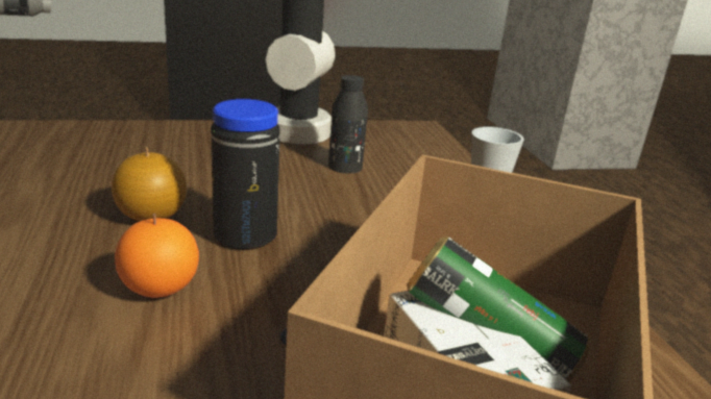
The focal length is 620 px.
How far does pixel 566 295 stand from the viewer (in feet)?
2.040

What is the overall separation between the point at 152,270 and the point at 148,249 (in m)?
0.019

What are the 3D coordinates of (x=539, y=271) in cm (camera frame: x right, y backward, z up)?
(18.1, -62.3, -7.1)

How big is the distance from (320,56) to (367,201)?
25.5 centimetres

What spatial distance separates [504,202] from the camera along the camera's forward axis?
0.609 metres

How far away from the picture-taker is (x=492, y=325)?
457mm

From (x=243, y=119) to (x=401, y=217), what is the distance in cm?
17.8

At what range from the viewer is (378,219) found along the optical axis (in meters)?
0.503

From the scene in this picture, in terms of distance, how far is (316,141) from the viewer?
96.6 cm

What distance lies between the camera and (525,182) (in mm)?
594

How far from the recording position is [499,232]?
24.50 inches

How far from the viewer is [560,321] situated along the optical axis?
0.464 metres

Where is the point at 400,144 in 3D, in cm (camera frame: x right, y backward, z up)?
(7.2, -100.2, 8.8)

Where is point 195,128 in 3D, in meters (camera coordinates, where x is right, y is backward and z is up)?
(-0.257, -0.994, 0.114)

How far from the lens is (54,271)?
0.595 m
